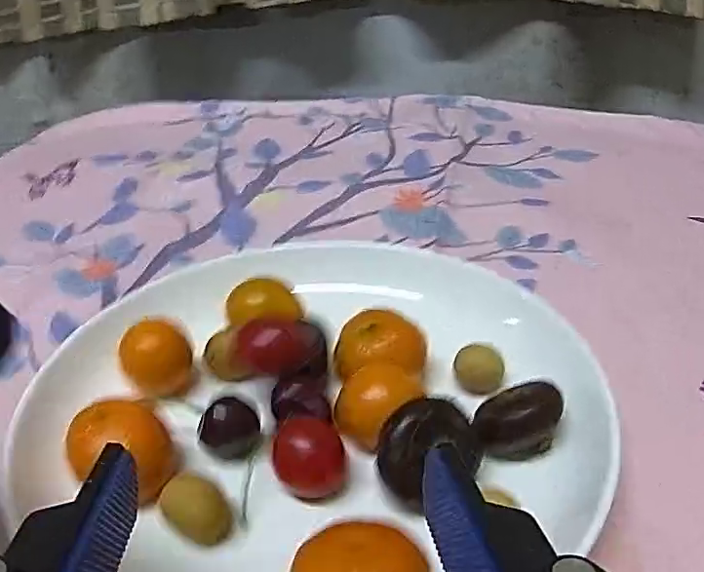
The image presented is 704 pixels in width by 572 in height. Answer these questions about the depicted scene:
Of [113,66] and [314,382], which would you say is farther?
[113,66]

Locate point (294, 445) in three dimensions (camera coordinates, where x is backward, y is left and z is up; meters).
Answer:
(-0.220, 0.021, -0.060)

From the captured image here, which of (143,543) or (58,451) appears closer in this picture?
(143,543)

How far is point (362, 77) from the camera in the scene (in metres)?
1.031

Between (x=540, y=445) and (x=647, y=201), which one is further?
(x=647, y=201)

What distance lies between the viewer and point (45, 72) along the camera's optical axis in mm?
1146

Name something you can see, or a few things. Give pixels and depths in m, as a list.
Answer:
- white oval plate (329, 254): 0.341 m

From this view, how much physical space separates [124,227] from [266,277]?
167mm

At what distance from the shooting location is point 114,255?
0.406 meters

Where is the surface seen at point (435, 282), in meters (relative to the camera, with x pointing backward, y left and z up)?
(-0.320, -0.045, 0.002)

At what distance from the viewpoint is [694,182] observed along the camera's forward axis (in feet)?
1.476

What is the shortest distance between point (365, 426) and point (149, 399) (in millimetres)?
115

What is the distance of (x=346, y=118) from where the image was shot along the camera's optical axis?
579 mm

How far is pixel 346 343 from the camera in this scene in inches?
10.70

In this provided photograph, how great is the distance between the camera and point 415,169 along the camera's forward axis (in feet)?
1.553

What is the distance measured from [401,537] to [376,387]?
0.249 ft

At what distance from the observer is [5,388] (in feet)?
0.969

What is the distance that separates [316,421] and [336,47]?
0.912 metres
